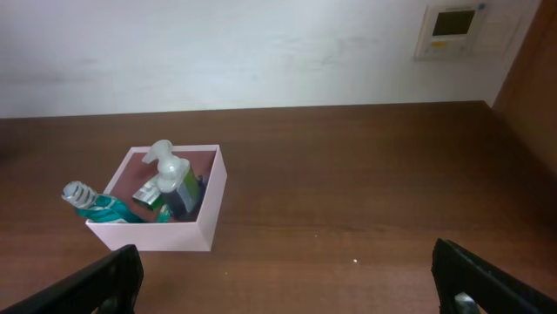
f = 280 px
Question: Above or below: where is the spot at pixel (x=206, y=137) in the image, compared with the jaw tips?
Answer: In the image, the spot at pixel (x=206, y=137) is above the jaw tips.

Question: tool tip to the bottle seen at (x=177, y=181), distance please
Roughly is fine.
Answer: The bottle seen at (x=177, y=181) is 44cm away.

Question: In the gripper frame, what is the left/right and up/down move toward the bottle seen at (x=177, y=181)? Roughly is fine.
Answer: Move 18cm to the left and 18cm down.

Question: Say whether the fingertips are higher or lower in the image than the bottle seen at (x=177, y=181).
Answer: The fingertips are lower in the image.

